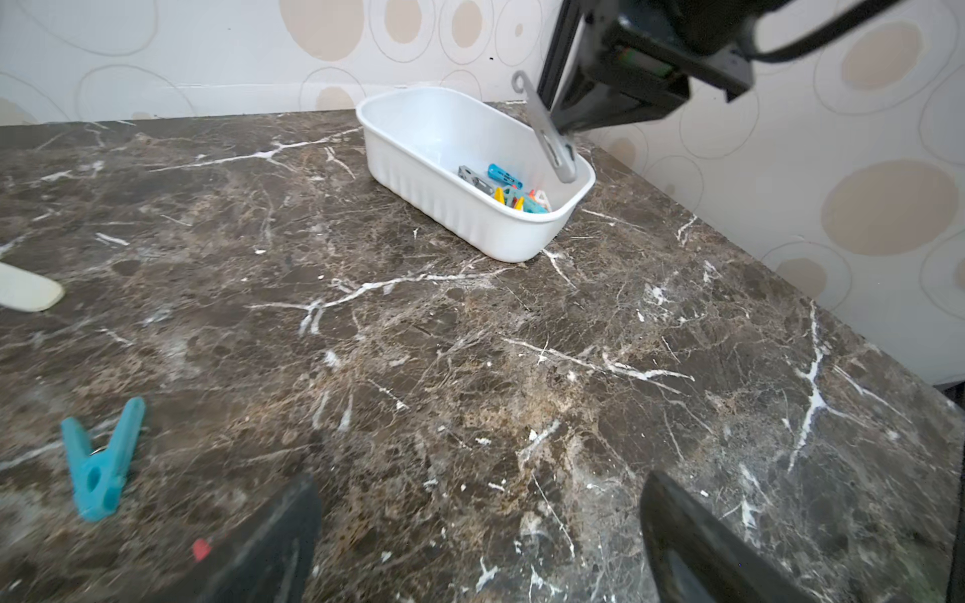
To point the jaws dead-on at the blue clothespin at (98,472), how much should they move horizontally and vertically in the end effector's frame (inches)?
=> Left by 7.4 inches / down by 2.3 inches
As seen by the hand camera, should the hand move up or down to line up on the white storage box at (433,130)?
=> Up
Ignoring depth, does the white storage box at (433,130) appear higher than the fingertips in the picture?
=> Yes
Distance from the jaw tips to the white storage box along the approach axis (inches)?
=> Approx. 17.1 inches
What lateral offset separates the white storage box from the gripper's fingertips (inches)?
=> Left by 2.3 inches
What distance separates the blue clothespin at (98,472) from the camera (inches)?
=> Approx. 6.6 inches
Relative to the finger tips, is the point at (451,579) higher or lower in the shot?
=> Lower
